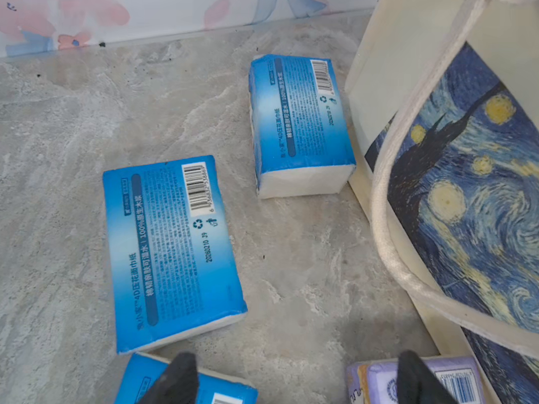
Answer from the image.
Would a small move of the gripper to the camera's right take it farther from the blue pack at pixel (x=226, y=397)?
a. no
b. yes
b. yes
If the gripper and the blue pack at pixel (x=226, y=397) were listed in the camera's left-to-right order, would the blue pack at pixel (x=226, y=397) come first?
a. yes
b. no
a. yes
